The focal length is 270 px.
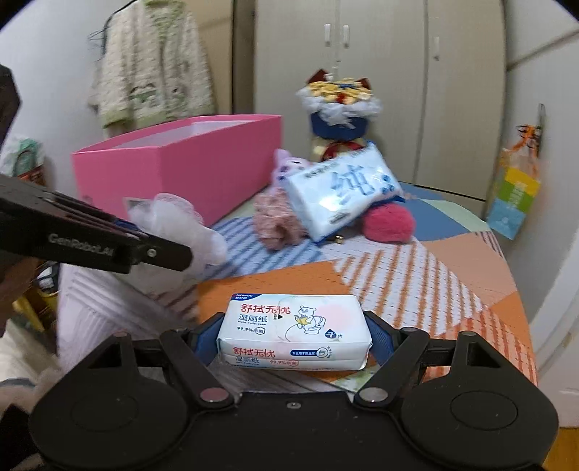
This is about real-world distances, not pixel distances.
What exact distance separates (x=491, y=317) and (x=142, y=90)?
4.087 ft

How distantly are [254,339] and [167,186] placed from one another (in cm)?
17.8

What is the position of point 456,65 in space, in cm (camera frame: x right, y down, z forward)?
(62.7, -73.2, 69.7)

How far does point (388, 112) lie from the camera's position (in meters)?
0.90

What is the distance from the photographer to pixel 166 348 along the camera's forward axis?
0.08 metres

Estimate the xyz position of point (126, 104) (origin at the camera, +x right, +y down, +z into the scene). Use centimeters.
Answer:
(-64.6, -59.0, 77.9)

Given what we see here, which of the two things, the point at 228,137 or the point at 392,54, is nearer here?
the point at 228,137

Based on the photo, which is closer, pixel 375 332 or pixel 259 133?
pixel 375 332

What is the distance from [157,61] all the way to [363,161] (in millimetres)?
1108

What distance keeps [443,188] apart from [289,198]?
962mm

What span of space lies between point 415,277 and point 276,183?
8.90 inches

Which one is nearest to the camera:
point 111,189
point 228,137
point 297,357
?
point 297,357

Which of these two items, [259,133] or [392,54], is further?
[392,54]

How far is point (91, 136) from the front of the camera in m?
1.17

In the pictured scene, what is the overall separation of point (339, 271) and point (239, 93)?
1.27 metres

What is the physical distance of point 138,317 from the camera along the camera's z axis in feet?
0.60

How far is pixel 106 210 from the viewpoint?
274 millimetres

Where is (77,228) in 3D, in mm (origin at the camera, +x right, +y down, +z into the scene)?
(-91, -12, 87)

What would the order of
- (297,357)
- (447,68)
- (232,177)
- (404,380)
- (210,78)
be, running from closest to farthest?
1. (404,380)
2. (297,357)
3. (232,177)
4. (447,68)
5. (210,78)

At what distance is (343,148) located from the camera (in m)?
0.85

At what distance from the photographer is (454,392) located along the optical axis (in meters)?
0.05

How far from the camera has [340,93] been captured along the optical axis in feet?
2.34

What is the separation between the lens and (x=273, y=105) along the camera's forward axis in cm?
101.7
